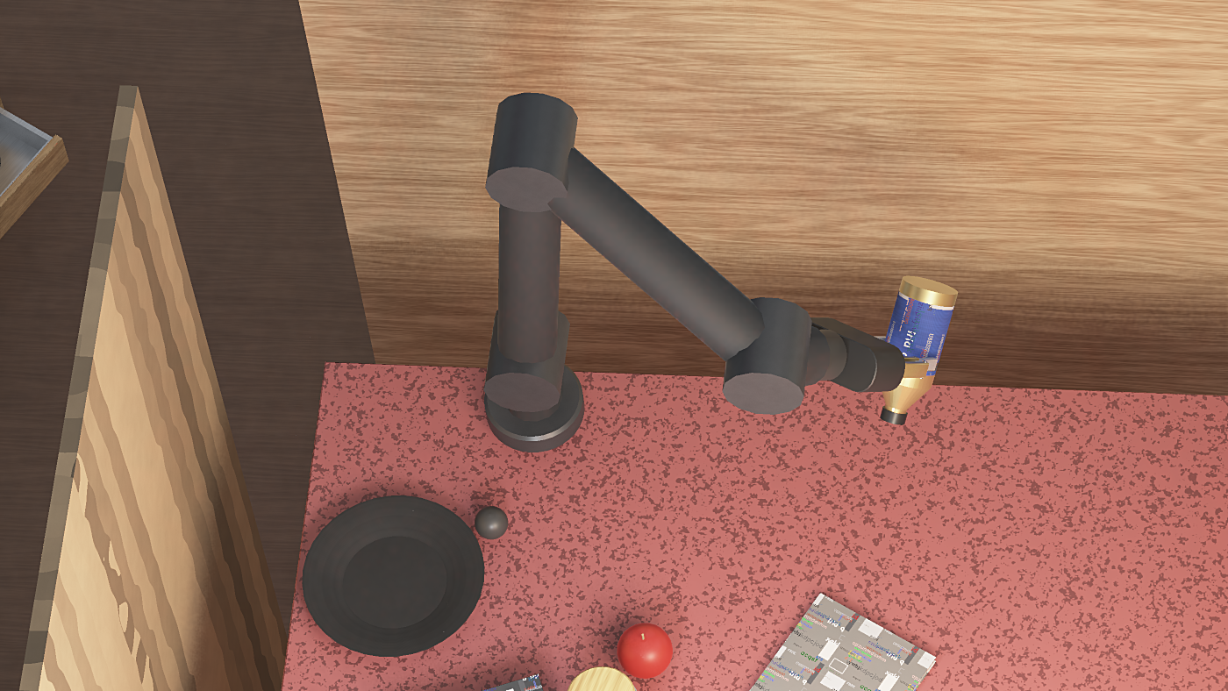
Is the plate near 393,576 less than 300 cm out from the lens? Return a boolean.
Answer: false
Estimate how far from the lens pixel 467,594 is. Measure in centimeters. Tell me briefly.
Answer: The camera is 536 cm from pixel 467,594.
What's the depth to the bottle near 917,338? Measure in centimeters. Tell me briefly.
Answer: The camera is 525 cm from the bottle near 917,338.
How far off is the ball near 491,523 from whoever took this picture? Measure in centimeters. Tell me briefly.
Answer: Close to 538 cm.
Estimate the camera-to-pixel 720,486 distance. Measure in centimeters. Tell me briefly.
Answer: Estimated at 543 cm.
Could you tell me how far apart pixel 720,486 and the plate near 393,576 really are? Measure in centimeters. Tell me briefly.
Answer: About 40 cm, straight-line.
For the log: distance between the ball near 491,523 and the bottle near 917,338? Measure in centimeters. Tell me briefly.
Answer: Around 55 cm, point to point.
